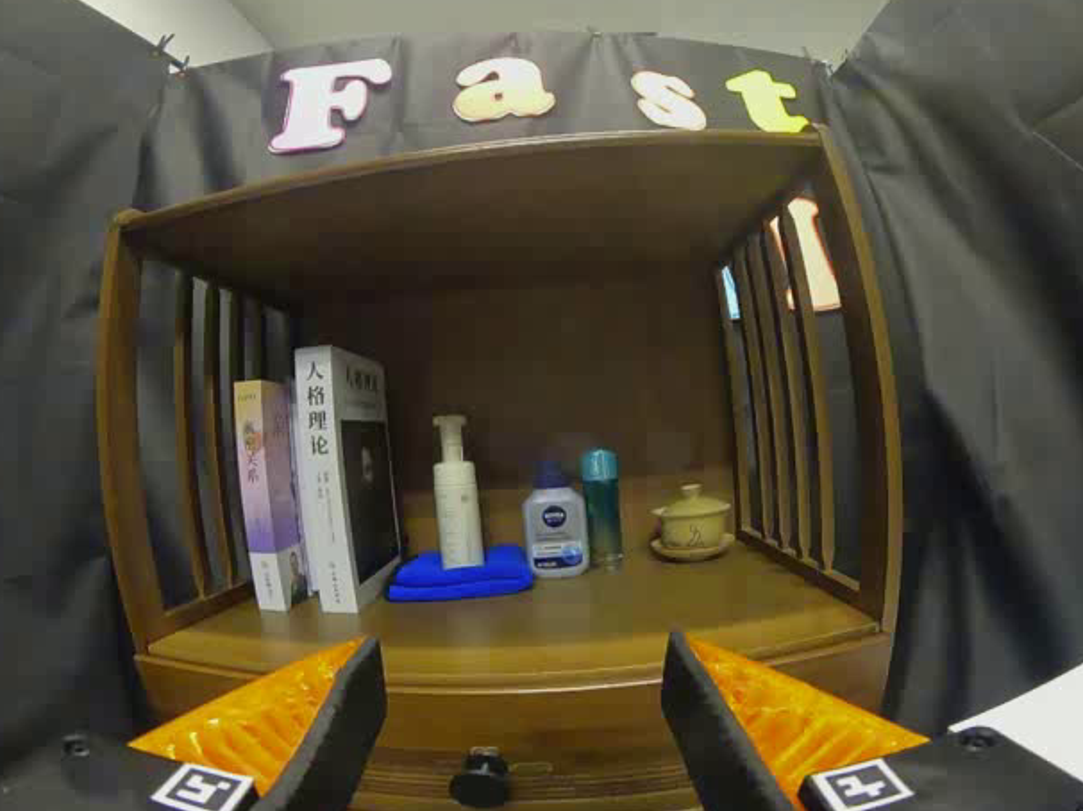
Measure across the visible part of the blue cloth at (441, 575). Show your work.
Real size ≈ 13.0 cm
Edges: (392, 581), (529, 567)
Apparent size = √((529 − 392)² + (581 − 567)²) = 138 px
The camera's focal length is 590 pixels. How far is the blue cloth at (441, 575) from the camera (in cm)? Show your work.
Distance from the camera = focal length × real size ÷ apparent size = 590 × 13.0 ÷ 138 = 55.6 cm
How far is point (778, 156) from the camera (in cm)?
38.3
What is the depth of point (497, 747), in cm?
31.7
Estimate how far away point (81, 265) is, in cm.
84.6
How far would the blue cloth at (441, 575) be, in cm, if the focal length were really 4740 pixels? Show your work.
Distance from the camera = focal length × real size ÷ apparent size = 4740 × 13.0 ÷ 138 = 446.5 cm
